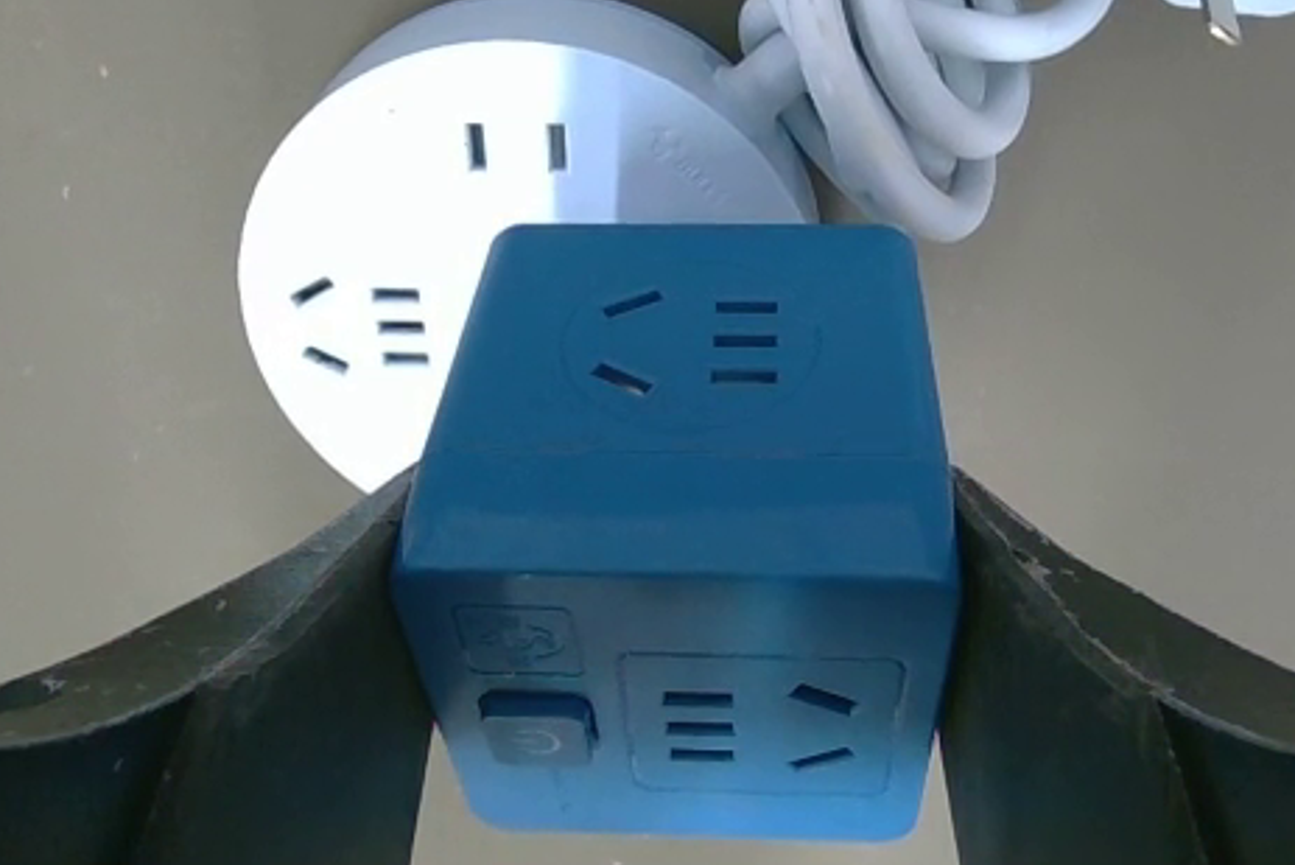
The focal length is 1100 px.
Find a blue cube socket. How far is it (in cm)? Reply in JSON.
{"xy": [675, 575], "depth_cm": 10.6}
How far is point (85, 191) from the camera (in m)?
0.212
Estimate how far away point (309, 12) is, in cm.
19.4
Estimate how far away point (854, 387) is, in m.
0.122
